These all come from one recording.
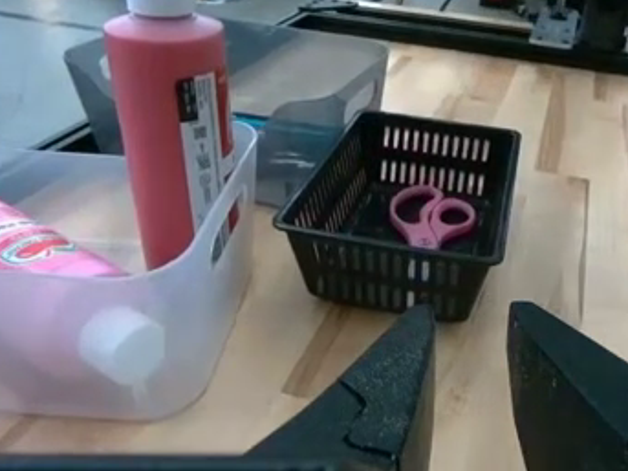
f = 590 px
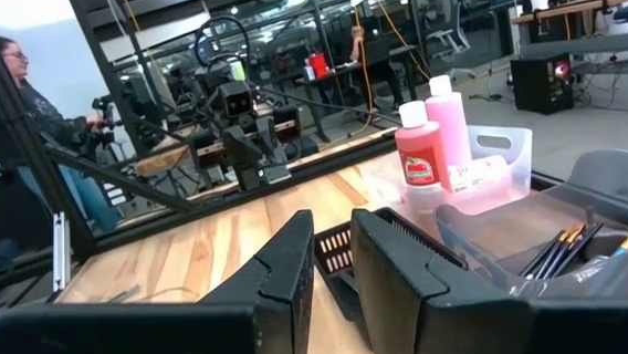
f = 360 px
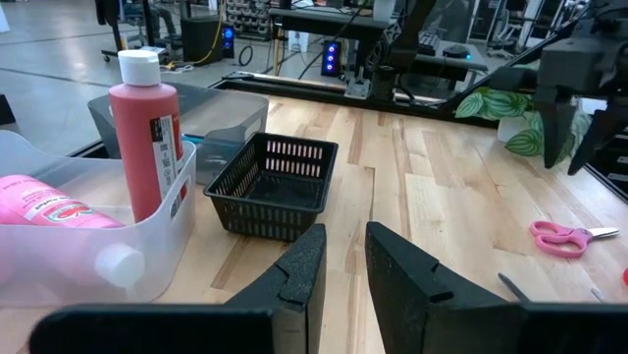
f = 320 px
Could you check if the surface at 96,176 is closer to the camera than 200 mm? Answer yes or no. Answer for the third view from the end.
No

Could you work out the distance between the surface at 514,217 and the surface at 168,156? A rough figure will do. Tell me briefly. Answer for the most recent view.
The distance is about 402 mm.

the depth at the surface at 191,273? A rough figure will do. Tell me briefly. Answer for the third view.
That's 278 mm.

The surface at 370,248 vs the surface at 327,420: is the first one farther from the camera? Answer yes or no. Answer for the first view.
Yes

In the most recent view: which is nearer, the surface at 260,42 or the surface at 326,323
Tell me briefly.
The surface at 326,323, it seems.

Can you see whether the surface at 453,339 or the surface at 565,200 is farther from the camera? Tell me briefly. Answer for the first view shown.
That's the surface at 565,200.

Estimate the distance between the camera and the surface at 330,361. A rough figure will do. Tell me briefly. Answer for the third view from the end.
That's 294 mm.

